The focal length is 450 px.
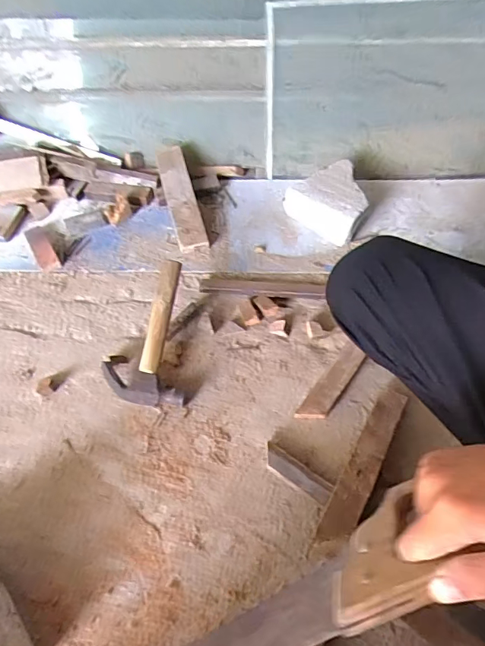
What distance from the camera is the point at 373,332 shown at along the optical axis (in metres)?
0.456

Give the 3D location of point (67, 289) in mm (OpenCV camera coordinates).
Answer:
(-300, -57, 770)

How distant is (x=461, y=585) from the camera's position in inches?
10.18

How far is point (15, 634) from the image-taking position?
1.629ft

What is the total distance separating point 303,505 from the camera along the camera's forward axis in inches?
23.44

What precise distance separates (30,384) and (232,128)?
0.582 meters

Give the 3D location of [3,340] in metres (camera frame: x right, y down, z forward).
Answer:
(-0.385, 0.028, 0.724)

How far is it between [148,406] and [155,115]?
1.796ft

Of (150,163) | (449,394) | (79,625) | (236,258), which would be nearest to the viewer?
(449,394)

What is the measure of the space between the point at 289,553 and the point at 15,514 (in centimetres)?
36.1

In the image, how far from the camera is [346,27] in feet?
2.534

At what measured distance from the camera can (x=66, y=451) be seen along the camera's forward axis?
2.085ft

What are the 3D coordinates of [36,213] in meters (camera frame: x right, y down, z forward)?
(-0.384, -0.204, 0.840)

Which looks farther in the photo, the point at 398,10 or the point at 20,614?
the point at 398,10

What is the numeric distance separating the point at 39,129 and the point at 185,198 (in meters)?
0.321

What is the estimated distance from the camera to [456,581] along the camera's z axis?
10.24 inches

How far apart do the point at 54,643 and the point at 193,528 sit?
19.8 cm

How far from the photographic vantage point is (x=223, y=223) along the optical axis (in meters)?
0.826

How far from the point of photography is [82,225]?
816mm

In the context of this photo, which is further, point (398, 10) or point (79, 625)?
point (398, 10)

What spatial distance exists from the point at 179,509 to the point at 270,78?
2.405 ft

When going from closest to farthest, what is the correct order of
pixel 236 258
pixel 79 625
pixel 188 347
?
pixel 79 625 < pixel 188 347 < pixel 236 258

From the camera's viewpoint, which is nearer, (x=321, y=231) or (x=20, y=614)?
(x=20, y=614)
